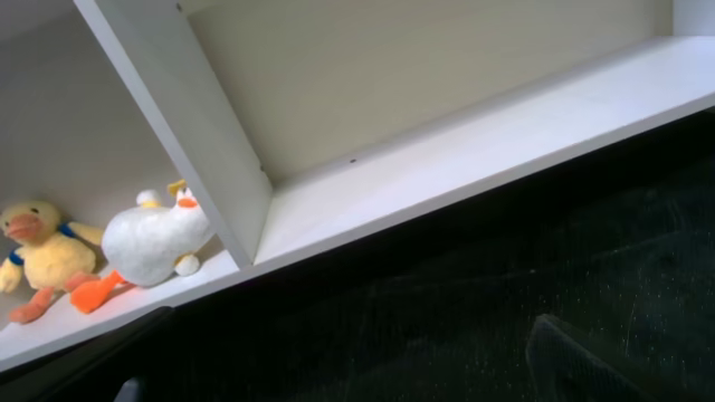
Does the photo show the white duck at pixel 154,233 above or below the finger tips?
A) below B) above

B) above

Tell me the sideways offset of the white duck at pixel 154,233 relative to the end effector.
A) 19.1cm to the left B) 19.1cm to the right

A) 19.1cm to the left

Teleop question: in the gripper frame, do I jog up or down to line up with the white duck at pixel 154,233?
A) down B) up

A) down

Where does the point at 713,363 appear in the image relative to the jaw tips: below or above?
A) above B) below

B) below

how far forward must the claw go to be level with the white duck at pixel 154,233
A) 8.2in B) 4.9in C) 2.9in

A) 8.2in

